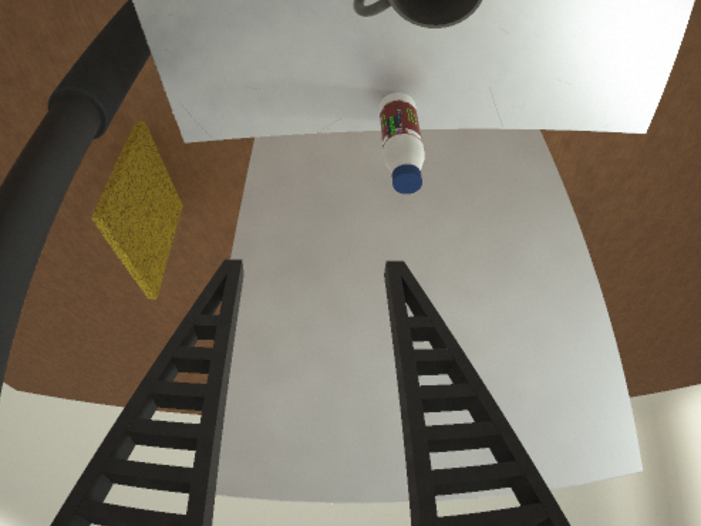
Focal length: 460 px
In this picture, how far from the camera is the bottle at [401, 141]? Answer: 18.1 inches.
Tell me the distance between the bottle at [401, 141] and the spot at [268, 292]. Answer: 15.9 inches.
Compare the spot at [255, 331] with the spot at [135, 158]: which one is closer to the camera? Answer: The spot at [255, 331].
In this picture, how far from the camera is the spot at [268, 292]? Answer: 30.4 inches.
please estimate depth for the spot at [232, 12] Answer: 16.5 inches.
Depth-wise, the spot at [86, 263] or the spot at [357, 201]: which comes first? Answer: The spot at [357, 201].
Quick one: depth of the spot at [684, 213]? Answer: 75.6 inches.
